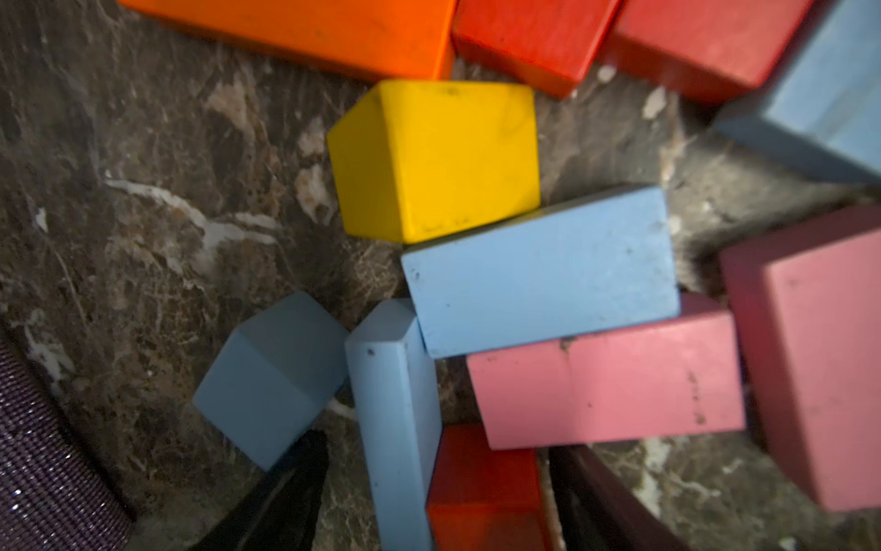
(1) In the camera frame (x forward, y left, z up), what are the coordinates of the thin blue bar if the origin is placed at the point where the gripper's fingertips meet? Use centimeters.
Solution: -2.3, 0.9, 2.0
